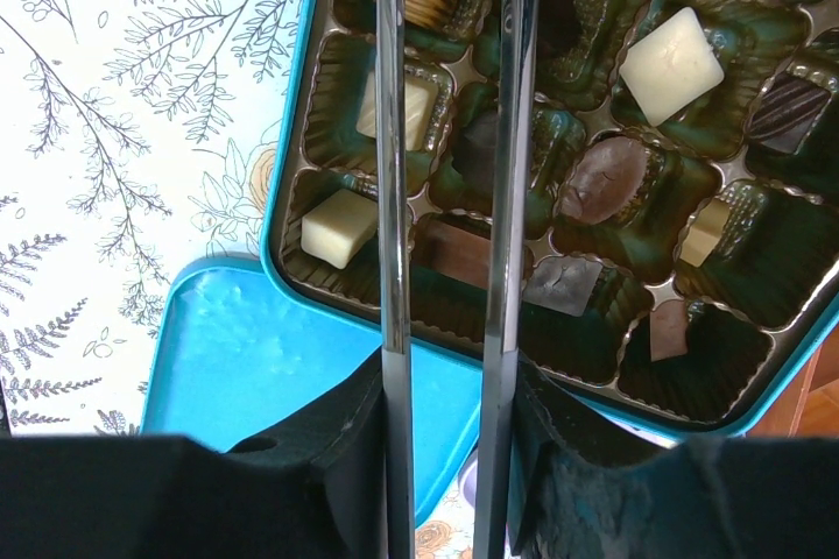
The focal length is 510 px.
To move the lid to the centre of the picture, should it be slid right or left? right
Were the photo reflected across its horizontal midline, where would the lid end up, left or right? left
